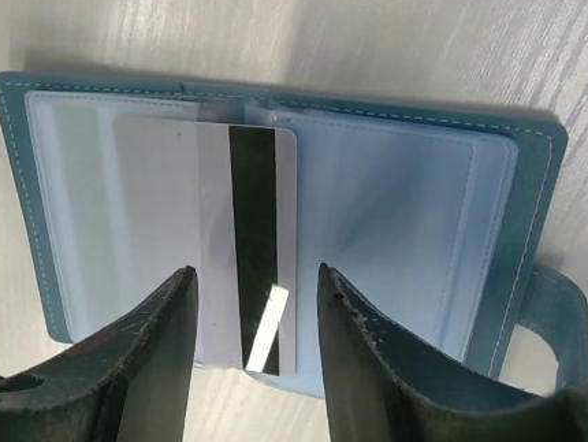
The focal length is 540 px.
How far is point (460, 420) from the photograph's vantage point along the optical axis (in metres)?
0.044

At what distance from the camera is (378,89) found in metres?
0.140

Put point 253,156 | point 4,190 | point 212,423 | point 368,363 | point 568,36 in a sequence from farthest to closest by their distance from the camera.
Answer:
1. point 212,423
2. point 4,190
3. point 253,156
4. point 568,36
5. point 368,363

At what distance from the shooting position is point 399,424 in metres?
0.061

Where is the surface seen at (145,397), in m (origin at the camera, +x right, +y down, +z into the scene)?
(-0.022, 0.026, 0.079)

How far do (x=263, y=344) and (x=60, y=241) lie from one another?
7.8 centimetres

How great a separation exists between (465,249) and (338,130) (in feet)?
0.160

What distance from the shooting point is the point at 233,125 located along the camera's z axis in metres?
0.145

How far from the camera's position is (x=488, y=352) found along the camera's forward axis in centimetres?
16.5

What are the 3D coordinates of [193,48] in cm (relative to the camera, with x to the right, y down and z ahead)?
(-2.8, -4.8, 14.7)

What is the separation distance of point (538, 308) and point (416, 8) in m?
0.090

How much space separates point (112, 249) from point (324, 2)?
0.104m

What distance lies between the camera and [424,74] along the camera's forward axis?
136 millimetres

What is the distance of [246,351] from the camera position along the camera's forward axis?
182 mm

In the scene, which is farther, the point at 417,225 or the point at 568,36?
the point at 417,225

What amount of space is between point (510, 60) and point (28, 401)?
12.3 centimetres

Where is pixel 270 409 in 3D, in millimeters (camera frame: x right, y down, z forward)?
(-9, 71, 204)

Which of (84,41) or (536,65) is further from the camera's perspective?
(84,41)

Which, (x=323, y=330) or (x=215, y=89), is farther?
(x=215, y=89)

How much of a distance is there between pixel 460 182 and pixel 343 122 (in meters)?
0.034

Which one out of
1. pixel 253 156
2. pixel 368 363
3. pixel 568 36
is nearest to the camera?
pixel 368 363

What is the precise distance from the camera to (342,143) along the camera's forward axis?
14.4cm

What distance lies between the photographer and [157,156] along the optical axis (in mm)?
156
